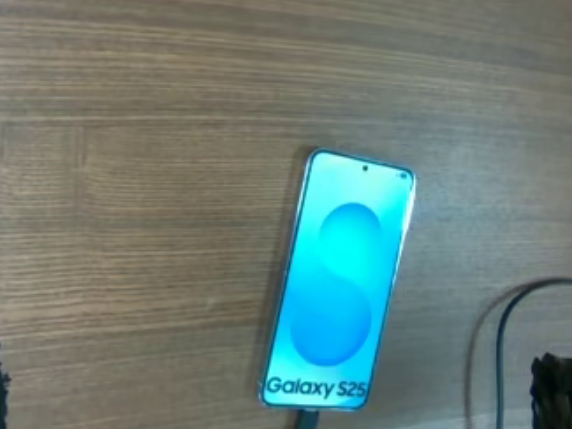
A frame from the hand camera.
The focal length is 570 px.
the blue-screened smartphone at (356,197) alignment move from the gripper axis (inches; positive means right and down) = 1.7, 3.1
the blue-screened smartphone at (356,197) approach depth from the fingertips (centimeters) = 21.6
